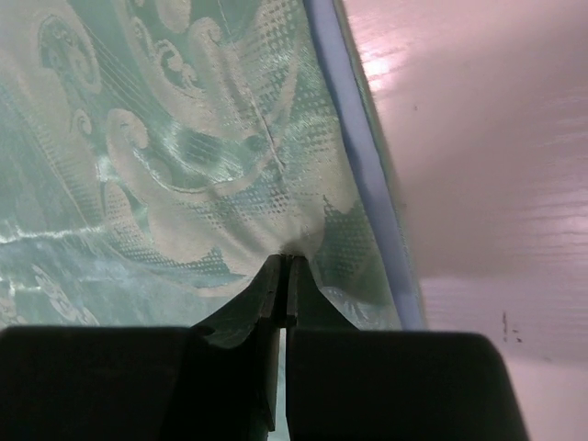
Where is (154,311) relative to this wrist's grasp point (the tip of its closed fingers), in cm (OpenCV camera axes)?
(-7.8, 3.4, 5.5)

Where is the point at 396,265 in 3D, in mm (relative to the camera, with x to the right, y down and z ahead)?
(34, 17, 129)

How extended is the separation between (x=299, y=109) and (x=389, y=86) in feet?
0.093

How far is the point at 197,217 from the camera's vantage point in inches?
6.12

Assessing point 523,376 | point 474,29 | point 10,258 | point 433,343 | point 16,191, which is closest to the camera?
point 433,343

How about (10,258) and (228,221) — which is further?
(10,258)

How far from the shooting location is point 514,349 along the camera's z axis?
12.7 centimetres

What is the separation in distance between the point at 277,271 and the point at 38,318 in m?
0.257

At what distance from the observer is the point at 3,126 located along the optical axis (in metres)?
0.180

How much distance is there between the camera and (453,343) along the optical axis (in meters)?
0.032

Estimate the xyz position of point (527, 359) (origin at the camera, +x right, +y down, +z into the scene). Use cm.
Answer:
(8.0, 5.1, 12.7)

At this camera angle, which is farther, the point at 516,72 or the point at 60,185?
the point at 60,185

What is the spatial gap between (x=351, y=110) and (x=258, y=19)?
38mm

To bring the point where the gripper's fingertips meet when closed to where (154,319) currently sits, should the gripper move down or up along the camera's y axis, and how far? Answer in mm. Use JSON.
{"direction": "down", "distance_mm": 40}

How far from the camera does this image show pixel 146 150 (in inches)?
5.85

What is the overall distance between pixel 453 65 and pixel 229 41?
0.067 m

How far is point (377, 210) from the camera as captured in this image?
0.121m

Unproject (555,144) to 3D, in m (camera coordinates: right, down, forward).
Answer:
(0.066, -0.019, 0.093)

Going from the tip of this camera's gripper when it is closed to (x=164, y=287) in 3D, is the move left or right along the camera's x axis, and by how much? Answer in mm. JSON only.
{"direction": "left", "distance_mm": 66}

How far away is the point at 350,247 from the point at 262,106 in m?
0.058

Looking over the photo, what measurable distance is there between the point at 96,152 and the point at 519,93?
0.165 m

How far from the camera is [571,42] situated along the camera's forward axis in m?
0.082

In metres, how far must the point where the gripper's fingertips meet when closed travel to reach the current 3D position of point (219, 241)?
0.033

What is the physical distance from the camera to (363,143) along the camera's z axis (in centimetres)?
11.2

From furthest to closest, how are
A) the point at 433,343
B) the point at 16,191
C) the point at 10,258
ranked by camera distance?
the point at 10,258 > the point at 16,191 > the point at 433,343

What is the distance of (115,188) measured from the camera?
16.8 cm
